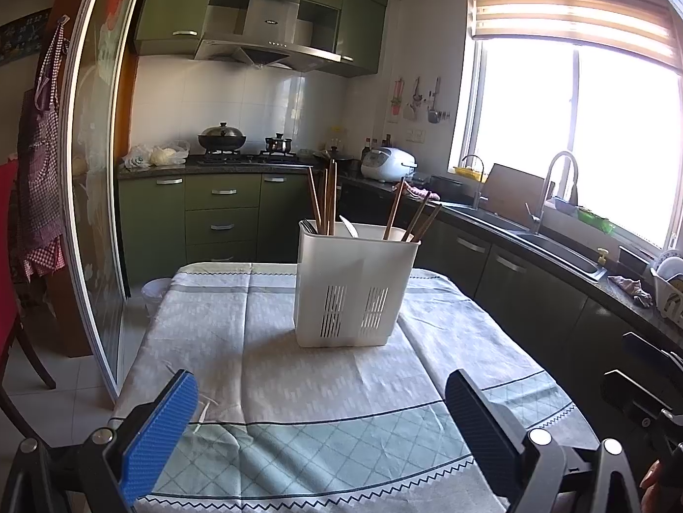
the white plastic utensil caddy located at column 352, row 284 measured width ... 14.2 centimeters.
sensor-to-white plastic utensil caddy located at column 352, row 284 distance ... 36.8 centimeters.
